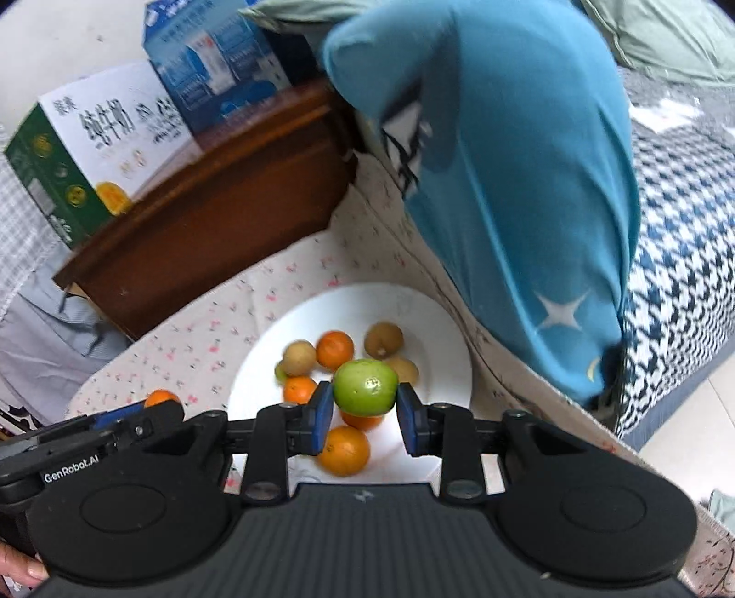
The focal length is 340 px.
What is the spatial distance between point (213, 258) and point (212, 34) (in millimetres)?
370

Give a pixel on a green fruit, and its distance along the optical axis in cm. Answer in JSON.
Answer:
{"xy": [364, 386], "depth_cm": 13.8}

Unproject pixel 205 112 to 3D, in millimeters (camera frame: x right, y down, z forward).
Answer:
(-282, -352, 492)

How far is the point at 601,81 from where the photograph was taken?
0.065m

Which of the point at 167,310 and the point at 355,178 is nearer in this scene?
the point at 355,178

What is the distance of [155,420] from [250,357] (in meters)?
0.145

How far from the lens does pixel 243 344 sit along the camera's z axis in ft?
1.118

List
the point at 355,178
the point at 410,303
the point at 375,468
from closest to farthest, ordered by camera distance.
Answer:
the point at 375,468, the point at 410,303, the point at 355,178

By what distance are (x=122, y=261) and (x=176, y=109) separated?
32.9 cm

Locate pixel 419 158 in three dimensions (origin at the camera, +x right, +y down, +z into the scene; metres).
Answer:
(0.026, -0.070, 0.147)

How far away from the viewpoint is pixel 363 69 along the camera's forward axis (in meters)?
0.168

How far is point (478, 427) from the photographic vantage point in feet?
0.295

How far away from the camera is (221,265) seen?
1.402ft

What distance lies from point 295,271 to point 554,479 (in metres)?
0.360

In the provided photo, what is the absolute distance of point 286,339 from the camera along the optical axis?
0.311 m

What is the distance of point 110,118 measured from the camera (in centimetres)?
32.4

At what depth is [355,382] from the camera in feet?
0.458

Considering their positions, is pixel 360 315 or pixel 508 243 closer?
pixel 508 243
